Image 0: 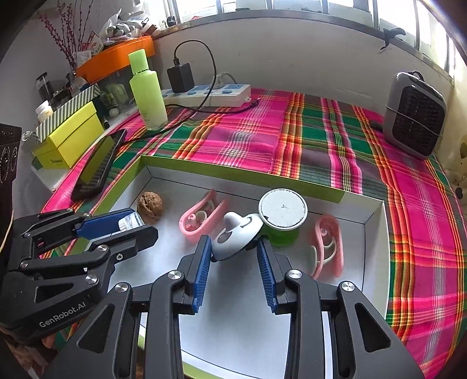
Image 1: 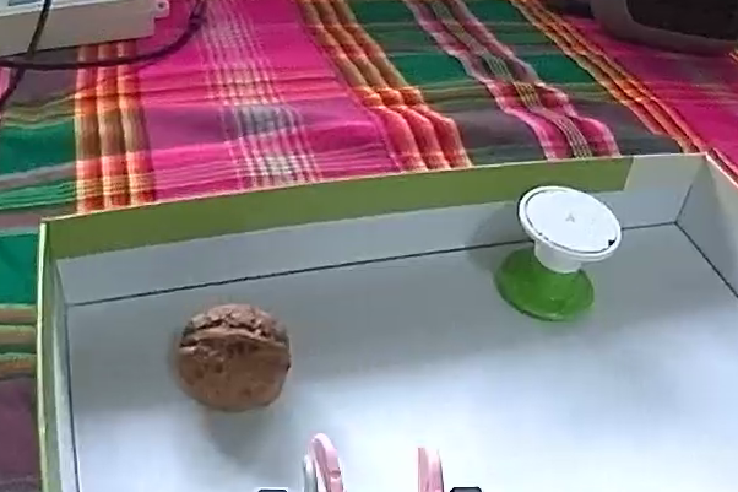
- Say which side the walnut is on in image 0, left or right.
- Left.
